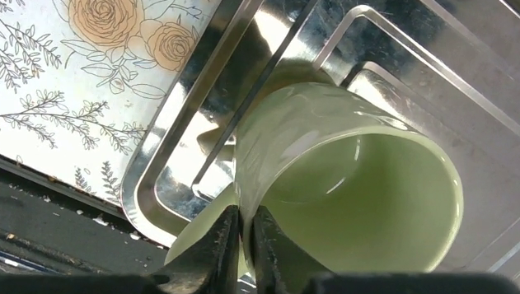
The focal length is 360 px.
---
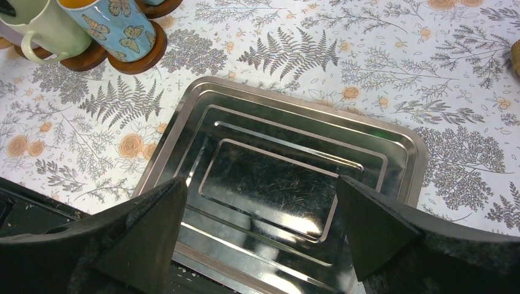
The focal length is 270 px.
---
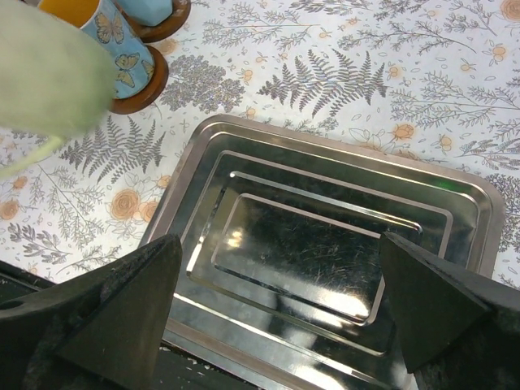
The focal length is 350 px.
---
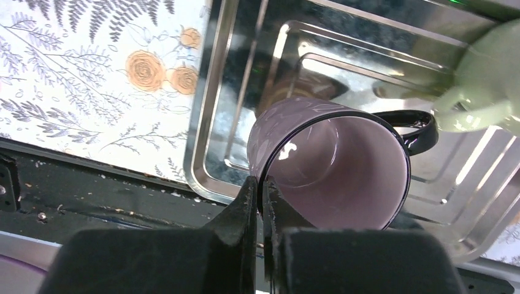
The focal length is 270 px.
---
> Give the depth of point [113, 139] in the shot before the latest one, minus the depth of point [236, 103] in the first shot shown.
262 mm
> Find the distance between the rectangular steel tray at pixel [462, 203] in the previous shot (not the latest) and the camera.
approximately 336 mm
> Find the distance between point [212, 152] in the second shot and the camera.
approximately 381 mm
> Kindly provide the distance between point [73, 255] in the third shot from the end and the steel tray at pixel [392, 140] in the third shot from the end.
approximately 354 mm
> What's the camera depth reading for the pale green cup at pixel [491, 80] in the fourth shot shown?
approximately 188 mm
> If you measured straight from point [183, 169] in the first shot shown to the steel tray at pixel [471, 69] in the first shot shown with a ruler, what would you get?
approximately 190 mm
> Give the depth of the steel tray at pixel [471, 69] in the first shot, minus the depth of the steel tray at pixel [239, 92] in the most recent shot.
-34 mm
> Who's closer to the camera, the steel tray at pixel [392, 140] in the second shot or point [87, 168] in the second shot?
the steel tray at pixel [392, 140] in the second shot
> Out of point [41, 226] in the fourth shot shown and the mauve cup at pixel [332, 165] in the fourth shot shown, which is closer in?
the mauve cup at pixel [332, 165] in the fourth shot shown
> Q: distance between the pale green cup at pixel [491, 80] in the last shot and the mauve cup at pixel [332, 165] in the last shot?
approximately 128 mm
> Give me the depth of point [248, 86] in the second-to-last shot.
approximately 455 mm
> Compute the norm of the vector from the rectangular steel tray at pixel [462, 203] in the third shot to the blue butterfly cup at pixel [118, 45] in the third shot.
approximately 414 mm
